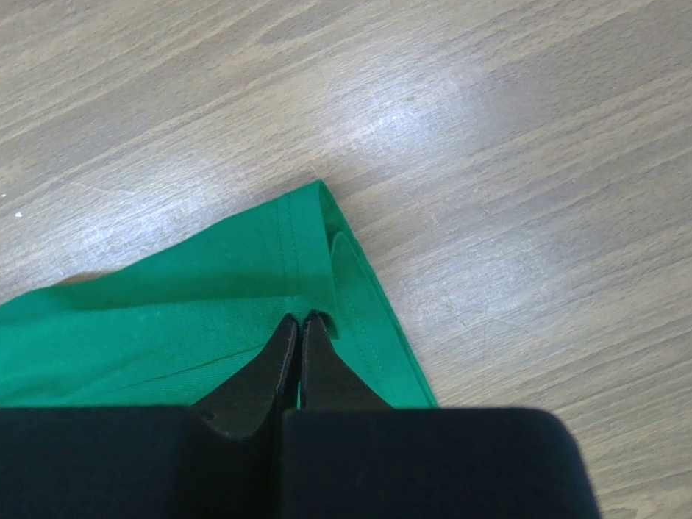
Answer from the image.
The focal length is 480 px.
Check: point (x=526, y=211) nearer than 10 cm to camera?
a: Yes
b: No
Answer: b
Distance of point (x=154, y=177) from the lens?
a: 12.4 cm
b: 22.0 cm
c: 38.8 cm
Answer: b
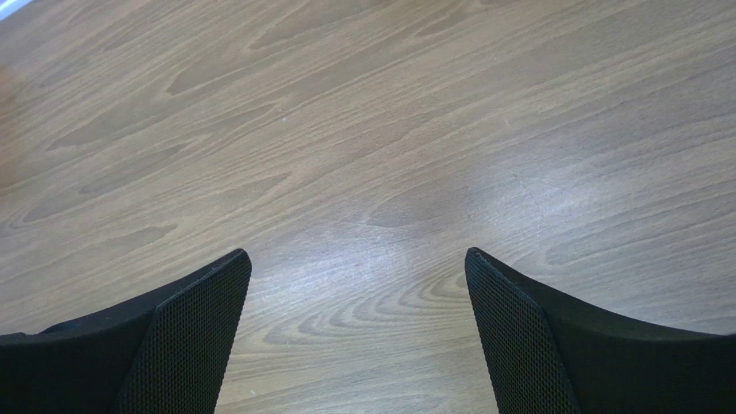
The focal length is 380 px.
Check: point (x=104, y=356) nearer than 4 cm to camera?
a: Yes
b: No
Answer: b
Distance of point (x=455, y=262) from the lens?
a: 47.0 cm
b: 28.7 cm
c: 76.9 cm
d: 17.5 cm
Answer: b
